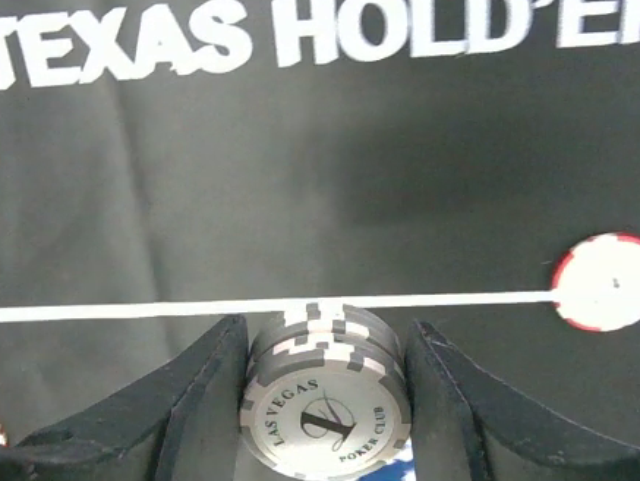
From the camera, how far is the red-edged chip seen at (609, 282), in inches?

8.4

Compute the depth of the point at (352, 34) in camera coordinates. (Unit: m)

0.196

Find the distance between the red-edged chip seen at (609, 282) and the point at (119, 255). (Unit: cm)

19.3

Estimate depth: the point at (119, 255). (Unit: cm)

23.5

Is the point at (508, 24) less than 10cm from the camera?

no

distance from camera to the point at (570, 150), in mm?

203

